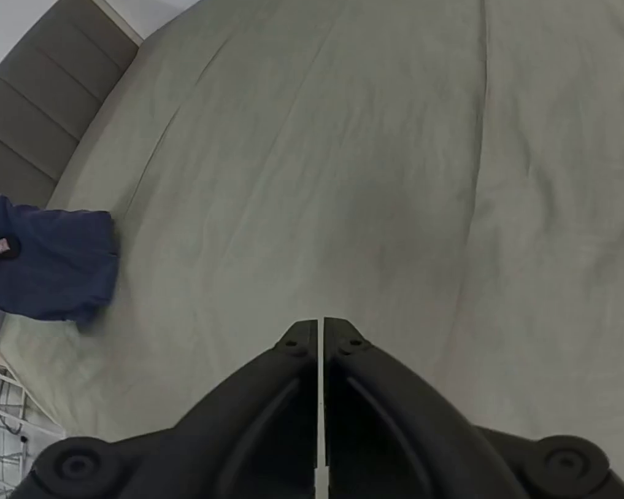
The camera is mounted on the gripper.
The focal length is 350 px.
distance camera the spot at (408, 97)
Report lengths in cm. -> Approx. 30 cm.
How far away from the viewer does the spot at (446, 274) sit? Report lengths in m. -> Approx. 0.23 m.
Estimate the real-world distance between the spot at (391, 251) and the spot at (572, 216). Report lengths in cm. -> Approx. 13 cm.
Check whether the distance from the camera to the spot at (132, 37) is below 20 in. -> Nope.
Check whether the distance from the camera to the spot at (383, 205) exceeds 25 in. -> Nope.
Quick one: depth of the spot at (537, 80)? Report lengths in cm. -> Approx. 24 cm.
